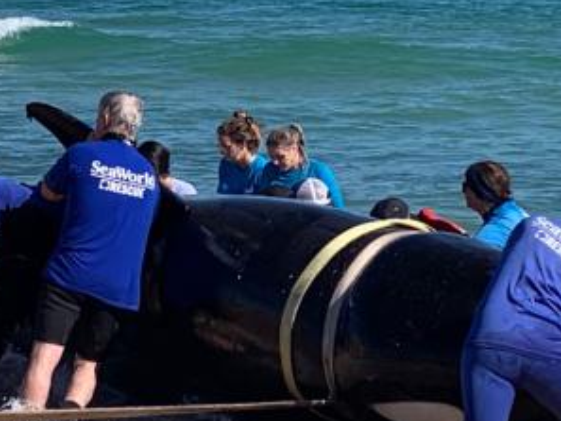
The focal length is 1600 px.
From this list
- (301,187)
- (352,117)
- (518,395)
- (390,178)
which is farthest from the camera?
(352,117)

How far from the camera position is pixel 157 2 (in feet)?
148

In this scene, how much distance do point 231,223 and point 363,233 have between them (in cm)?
66

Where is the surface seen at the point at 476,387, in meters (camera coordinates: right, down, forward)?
(0.69, 0.63, 5.65)

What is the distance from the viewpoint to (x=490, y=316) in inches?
222

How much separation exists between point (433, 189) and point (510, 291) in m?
9.81

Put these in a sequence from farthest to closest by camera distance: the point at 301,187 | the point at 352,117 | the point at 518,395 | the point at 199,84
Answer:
the point at 199,84
the point at 352,117
the point at 301,187
the point at 518,395

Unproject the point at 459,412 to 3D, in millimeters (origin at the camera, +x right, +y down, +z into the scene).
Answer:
(691, 779, 6166)

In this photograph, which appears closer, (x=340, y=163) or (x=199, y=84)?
(x=340, y=163)

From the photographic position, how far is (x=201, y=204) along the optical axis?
7.28m

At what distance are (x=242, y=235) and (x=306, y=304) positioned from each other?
1.94 feet

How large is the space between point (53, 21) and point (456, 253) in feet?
107

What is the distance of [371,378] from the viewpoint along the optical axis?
20.7 ft

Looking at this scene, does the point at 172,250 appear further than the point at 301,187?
No

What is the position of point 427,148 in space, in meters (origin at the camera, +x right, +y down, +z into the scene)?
(1.69, -0.71, 18.36)

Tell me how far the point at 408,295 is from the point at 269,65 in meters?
22.4

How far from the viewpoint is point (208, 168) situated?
1671 centimetres

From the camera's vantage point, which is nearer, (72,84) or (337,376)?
(337,376)

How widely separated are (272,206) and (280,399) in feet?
2.93

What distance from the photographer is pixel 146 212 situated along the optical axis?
22.8 ft

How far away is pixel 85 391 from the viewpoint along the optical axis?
23.0 ft

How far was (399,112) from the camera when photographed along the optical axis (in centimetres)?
2181

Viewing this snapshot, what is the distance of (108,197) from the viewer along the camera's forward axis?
6.84 m
